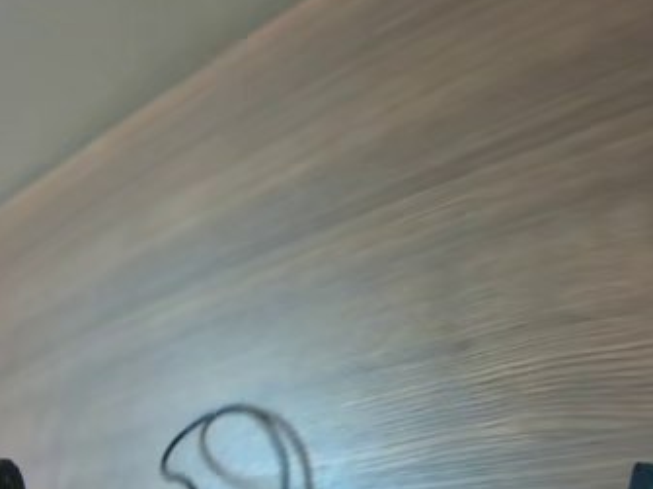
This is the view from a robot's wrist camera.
<question>what is distance between the surface at (499, 375) and the surface at (2, 207)
Measure in mm. Say it as you would aloud.</question>
<answer>Six hundred forty-seven millimetres</answer>
<question>what is distance between the surface at (519, 75) and the surface at (564, 137)
Measure in mm. Say it as you would aloud.</question>
<answer>Fifty-four millimetres</answer>
<question>what is distance between the surface at (462, 71) and the surface at (480, 365)
Measure in mm. Say it as you would aloud.</question>
<answer>One hundred eighty-three millimetres</answer>
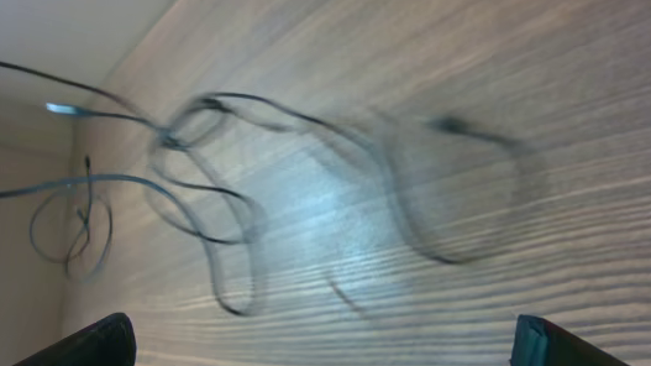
<question>what is distance between the surface at (284, 34) and the surface at (79, 350)
Measure in mm. Say it as you would aloud.</question>
<answer>Four hundred sixty-two millimetres</answer>
<question>what is distance between the surface at (95, 224) and the surface at (533, 174)
Measure in mm. Say it as you would aloud.</question>
<answer>Eight hundred fifteen millimetres</answer>
<question>what is distance between the surface at (491, 294) and the surface at (113, 118)
Measure in mm. Say it as you would aloud.</question>
<answer>Eight hundred ten millimetres</answer>
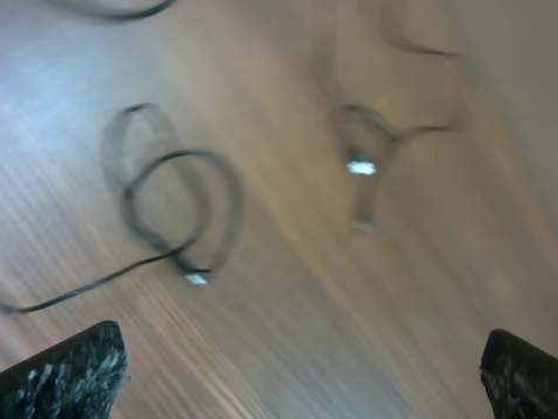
<question>what is distance between the surface at (126, 94) and the surface at (192, 353)
Measure in mm. Say it as you would aloud.</question>
<answer>Two hundred thirty-four millimetres</answer>
<question>what is distance between the surface at (63, 284) and the surface at (135, 161)
Measure in mm. Say it as you would aloud.</question>
<answer>One hundred fourteen millimetres</answer>
<question>what is distance between the surface at (133, 349) and the surface at (174, 269)
Measure in mm. Say it as you would aloud.</question>
<answer>Seventy-three millimetres</answer>
